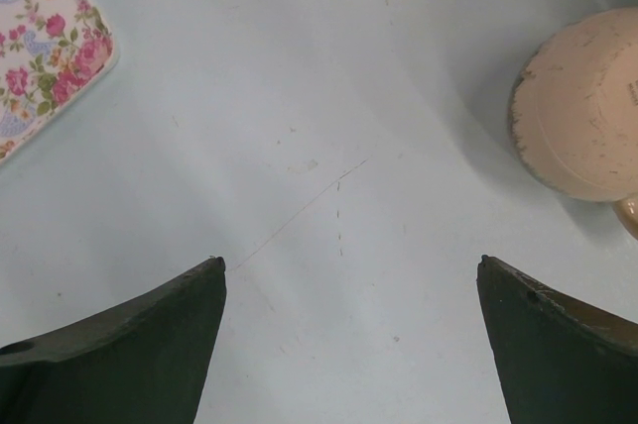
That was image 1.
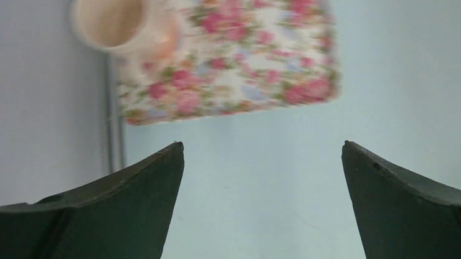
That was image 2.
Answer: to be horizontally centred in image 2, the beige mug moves right.
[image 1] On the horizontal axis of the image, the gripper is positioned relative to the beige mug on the left.
